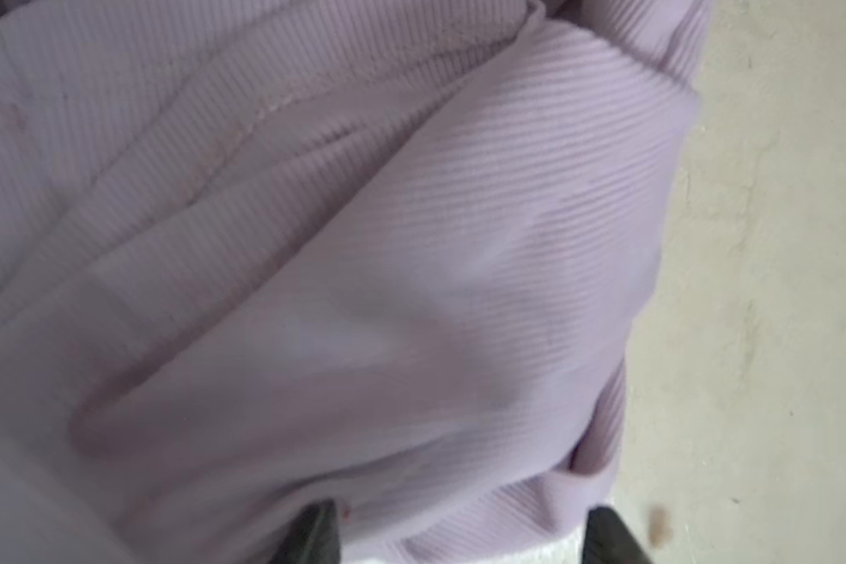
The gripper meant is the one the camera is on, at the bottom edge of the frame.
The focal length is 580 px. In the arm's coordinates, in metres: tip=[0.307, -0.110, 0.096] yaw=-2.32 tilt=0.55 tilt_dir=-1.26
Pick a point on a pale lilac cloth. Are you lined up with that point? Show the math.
Pale lilac cloth: at (346, 7)
Going straight down, the gripper lands at: (431, 493)
Offset right in the picture ≈ -0.016 m
Offset up in the picture ≈ 0.086 m
Picture right, in the arm's axes = (cos(yaw), sin(yaw)) = (cos(-2.32), sin(-2.32)) = (-0.681, -0.732)
Picture up, in the arm's axes = (-sin(yaw), cos(yaw)) = (0.732, -0.681)
Move = offset right × picture right + offset up × picture up = -0.016 × (-0.681, -0.732) + 0.086 × (0.732, -0.681) = (0.074, -0.047) m
New position = tip + move = (0.307, -0.110) + (0.074, -0.047) = (0.381, -0.157) m
Distance to move = √(0.074² + (-0.047)²) = 0.088 m
Lined up (within 0.02 m)? 0.088 ≥ 0.02, so no
